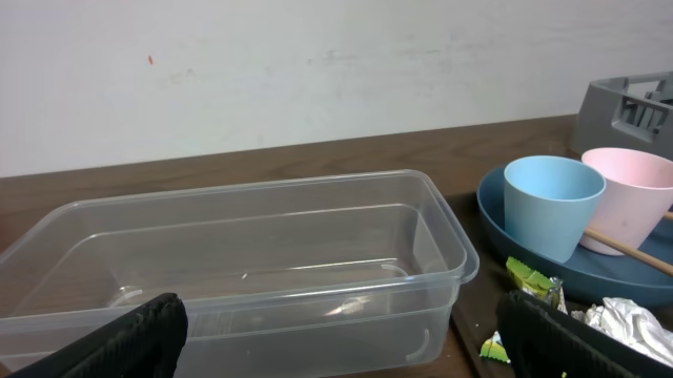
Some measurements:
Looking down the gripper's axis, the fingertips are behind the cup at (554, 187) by 221 mm.
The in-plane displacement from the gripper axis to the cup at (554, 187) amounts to 206 mm to the right and 68 mm down.
